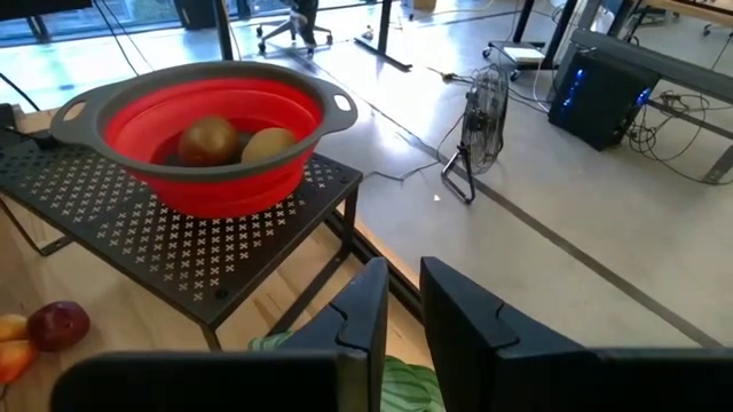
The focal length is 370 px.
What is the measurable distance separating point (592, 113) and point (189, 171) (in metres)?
2.759

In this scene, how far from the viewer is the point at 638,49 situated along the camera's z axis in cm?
229.6

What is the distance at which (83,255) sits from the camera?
45.1 cm

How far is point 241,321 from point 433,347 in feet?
1.216

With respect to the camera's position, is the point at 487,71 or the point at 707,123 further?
the point at 707,123

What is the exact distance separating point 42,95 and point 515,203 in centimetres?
295.7

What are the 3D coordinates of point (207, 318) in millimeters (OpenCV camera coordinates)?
(-118, 80, 262)

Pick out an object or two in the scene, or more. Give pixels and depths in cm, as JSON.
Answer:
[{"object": "black rack", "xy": [150, 258], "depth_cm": 29.5}, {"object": "red bowl", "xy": [136, 115], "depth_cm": 34.4}]

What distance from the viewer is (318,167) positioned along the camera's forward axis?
1.326 feet

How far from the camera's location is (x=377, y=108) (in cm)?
259.8

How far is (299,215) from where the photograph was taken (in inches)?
13.67

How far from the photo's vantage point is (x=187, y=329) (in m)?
0.396

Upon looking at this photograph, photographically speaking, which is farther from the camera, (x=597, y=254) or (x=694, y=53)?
(x=694, y=53)

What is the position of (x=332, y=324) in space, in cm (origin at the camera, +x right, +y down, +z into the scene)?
(-0.7, 2.1, 6.5)

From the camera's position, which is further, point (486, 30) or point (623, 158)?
point (486, 30)

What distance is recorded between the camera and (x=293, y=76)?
0.382 metres

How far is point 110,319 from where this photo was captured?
394 mm

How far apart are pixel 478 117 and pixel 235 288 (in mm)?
1739
